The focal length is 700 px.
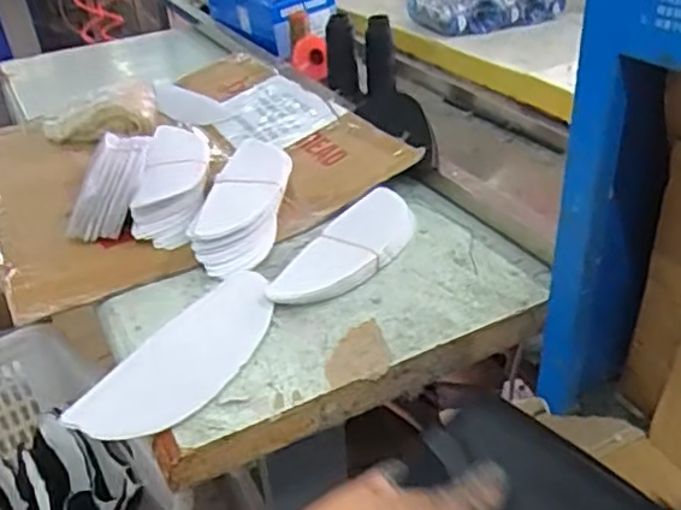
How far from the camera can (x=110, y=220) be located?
2.551 feet

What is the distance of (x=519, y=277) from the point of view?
691 mm

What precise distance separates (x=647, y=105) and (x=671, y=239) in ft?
0.401

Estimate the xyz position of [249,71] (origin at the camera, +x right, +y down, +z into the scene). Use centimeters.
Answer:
(-14.9, -30.2, 114.9)

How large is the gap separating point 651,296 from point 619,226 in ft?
0.318

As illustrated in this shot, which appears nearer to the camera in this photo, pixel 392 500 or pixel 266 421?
pixel 392 500

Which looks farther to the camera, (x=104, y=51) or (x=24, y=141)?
(x=104, y=51)

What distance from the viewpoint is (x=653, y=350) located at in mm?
556

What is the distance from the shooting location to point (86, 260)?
76.6 cm

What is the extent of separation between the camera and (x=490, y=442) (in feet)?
1.003

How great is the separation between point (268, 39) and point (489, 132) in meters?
0.552

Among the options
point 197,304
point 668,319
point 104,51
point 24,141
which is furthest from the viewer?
point 104,51

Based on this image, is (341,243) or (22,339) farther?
(22,339)

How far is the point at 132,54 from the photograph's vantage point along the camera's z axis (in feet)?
4.833

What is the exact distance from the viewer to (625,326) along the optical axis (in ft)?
1.823

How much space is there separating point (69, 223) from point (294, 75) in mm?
468

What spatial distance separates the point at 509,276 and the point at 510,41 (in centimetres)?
49.6

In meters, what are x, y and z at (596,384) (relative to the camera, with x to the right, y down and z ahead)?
(0.224, 0.113, 0.613)

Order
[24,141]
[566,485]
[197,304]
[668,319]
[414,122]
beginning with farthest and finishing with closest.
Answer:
[24,141] → [414,122] → [197,304] → [668,319] → [566,485]

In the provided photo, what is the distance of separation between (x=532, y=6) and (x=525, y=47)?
0.192 meters

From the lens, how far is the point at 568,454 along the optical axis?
305 millimetres

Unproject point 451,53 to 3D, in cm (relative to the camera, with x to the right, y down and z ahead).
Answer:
(16.1, -29.2, 101.2)

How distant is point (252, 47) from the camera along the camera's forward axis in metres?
1.301
